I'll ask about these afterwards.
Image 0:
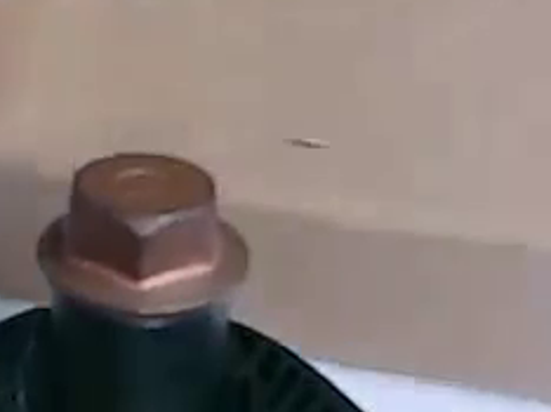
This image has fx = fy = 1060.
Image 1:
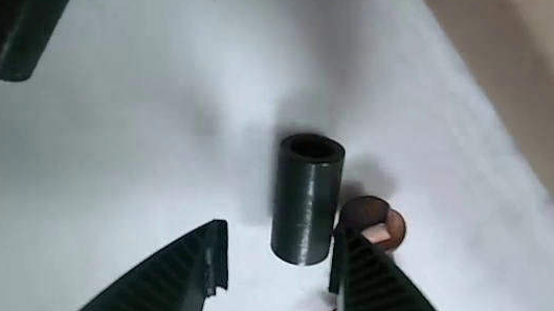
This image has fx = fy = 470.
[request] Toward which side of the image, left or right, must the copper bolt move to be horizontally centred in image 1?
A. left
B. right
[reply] A.
